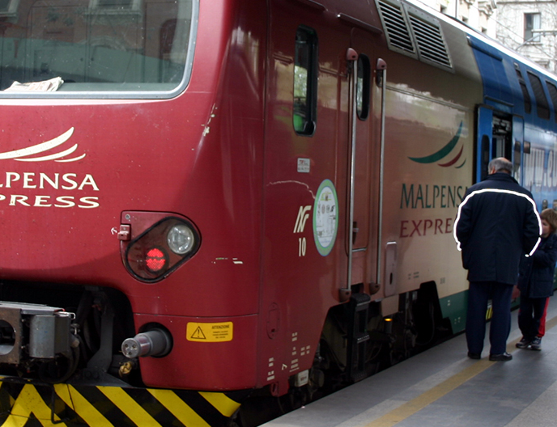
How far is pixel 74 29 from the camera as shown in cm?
519

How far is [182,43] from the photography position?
4960 millimetres

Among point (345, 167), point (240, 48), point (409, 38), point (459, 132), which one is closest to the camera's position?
point (240, 48)

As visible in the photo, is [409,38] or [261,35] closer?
[261,35]

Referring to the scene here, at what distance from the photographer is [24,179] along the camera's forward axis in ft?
16.7

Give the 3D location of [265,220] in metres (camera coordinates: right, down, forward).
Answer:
(-0.07, 0.04, 5.12)

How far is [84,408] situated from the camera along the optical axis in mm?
5295

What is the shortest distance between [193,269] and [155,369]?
584 mm

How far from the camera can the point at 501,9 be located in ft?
162

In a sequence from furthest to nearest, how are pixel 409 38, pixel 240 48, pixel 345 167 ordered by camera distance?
1. pixel 409 38
2. pixel 345 167
3. pixel 240 48

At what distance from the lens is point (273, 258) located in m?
5.23

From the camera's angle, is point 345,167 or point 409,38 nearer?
point 345,167

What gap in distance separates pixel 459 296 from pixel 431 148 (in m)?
1.77

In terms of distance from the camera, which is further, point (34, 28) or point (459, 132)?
point (459, 132)

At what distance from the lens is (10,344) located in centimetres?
500

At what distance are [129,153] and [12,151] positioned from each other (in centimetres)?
67

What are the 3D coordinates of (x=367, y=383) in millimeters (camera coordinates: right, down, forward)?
(608, 1165, 6720)

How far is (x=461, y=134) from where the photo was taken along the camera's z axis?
857 cm

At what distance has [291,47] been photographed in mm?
5378

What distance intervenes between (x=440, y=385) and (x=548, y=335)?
9.18ft

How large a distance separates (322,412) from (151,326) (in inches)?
52.7

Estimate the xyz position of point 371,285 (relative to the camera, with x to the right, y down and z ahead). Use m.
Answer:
(0.63, 0.48, 6.60)

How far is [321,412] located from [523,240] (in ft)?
8.95
